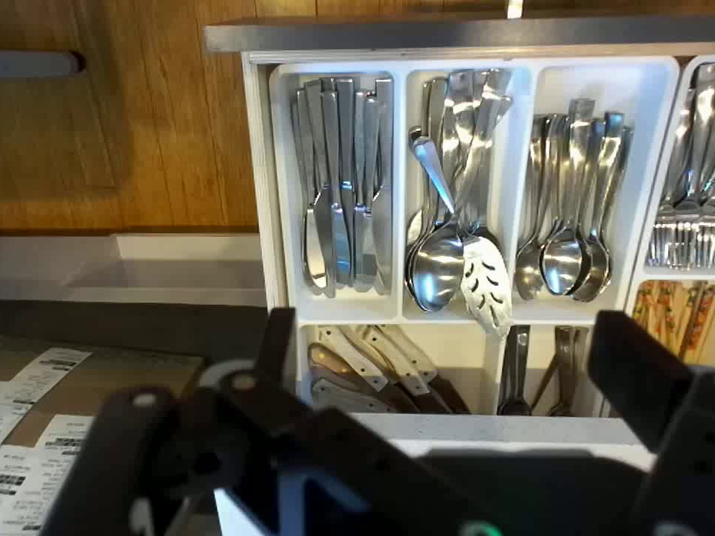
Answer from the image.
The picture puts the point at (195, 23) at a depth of 99 centimetres.
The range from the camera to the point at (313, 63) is 51 centimetres.
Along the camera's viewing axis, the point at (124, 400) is 10 centimetres out.
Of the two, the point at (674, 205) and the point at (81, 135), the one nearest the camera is the point at (674, 205).
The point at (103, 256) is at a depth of 122 centimetres.
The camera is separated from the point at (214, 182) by 113 centimetres.
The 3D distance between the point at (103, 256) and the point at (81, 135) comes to 28 centimetres.
